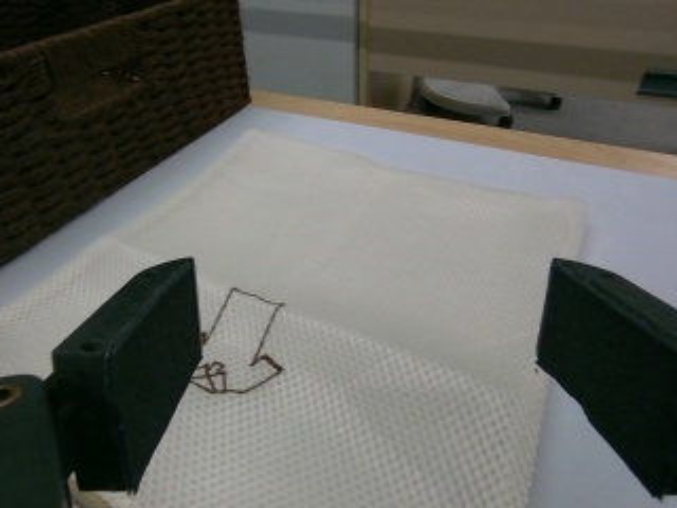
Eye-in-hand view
Query: The spot at pixel (409,257) further away than the spot at pixel (538,98)? Reply YES or NO.
Result: NO
Query: Estimate the distance between the camera and the spot at pixel (667,219). Tell me briefly.
Result: Estimated at 32.0 cm.
Query: Of the spot at pixel (447,418) and the spot at pixel (462,318), which lies nearer to the camera? Tell me briefly.
Result: the spot at pixel (447,418)
Query: How distant is the spot at pixel (462,318) from the spot at pixel (500,83)? Tell me briefly.
Result: 127.9 cm or so.
Query: how far away is the spot at pixel (500,83) from the camera in this shot
Answer in a sentence.
Result: The camera is 134.3 cm from the spot at pixel (500,83).
Query: What's the depth to the spot at pixel (597,197)? Tell me briefly.
Result: 34.3 cm from the camera.
Query: distance from the spot at pixel (597,197) to the spot at pixel (447,418)? Tell me briefly.
Result: Around 23.0 cm, point to point.
